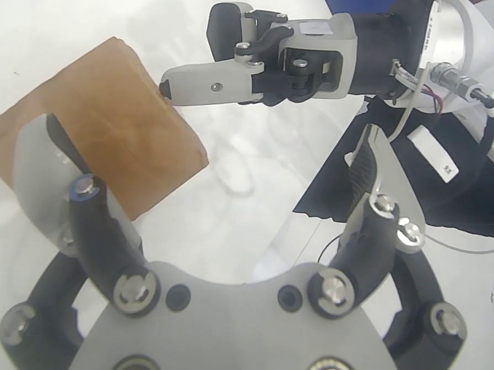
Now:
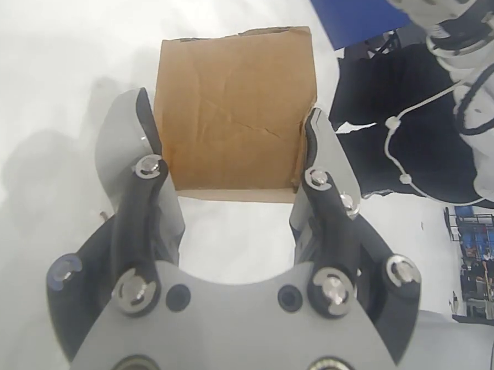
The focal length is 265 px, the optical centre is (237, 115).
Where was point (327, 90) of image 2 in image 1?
[341, 116]
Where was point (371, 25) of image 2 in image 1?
hidden
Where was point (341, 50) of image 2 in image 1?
hidden
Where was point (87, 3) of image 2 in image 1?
out of view
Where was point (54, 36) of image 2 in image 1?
out of view
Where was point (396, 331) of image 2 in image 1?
on the gripper
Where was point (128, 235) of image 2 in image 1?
on the gripper
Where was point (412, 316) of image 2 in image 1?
on the gripper
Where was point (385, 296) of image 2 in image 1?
on the gripper
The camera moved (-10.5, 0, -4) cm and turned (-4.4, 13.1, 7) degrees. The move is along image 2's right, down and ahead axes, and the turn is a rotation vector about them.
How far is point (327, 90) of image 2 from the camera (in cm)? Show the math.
In image 1: (341, 116)
Lens distortion: small
With the camera's turn undone = (341, 116) rotated by (4.4, -13.1, -7) degrees = (274, 88)
Shift in x = 274 - 327 = -53 px
Pixels from centre = 274 - 237 = 37 px
Depth = (focal length * move right - pixels from centre * move ahead) / shift = (265 * (-10.5) - 37 * (-4)) / (-53) = (-2782.5 - (-148)) / (-53) = -2634.5 / (-53) = 49.7 cm
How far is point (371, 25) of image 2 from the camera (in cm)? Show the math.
In image 1: hidden, so can't triangulate
Depth ≈ 57.5 cm
